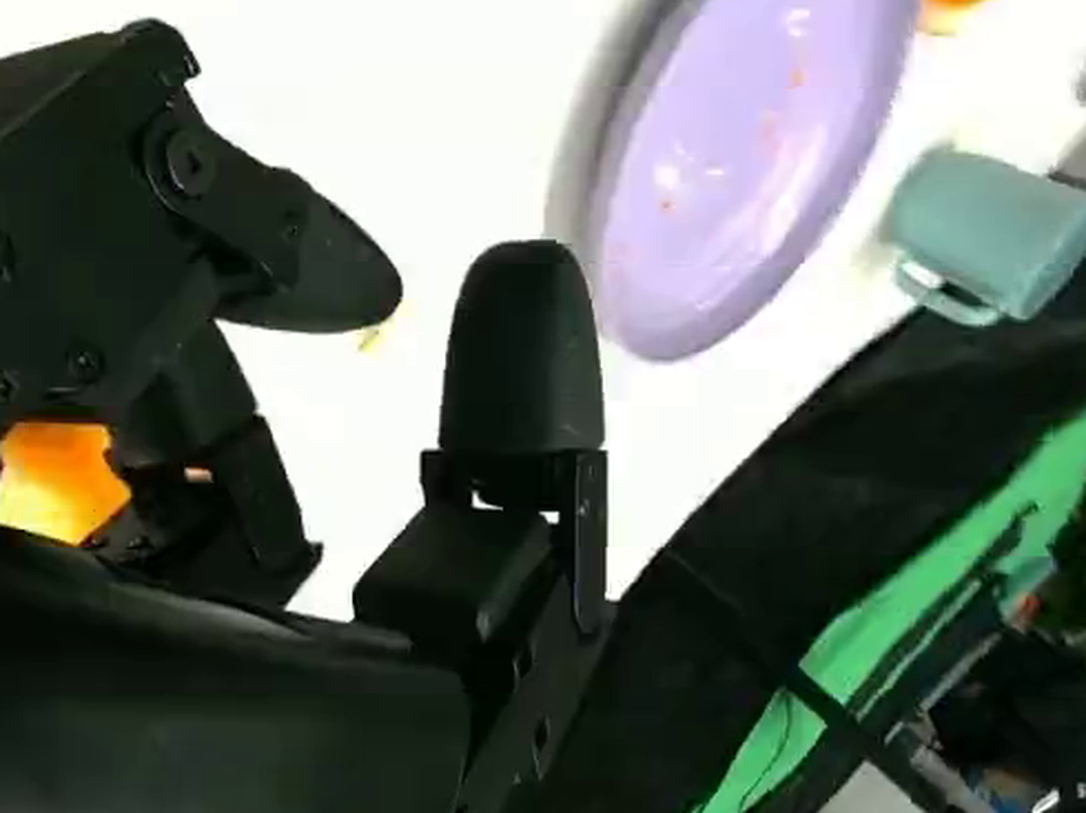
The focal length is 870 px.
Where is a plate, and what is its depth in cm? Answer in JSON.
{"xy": [732, 142], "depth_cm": 37.7}
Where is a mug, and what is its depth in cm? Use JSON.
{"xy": [989, 233], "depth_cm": 50.4}
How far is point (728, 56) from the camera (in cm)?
33.7
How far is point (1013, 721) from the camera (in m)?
2.939
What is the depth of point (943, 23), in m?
0.405
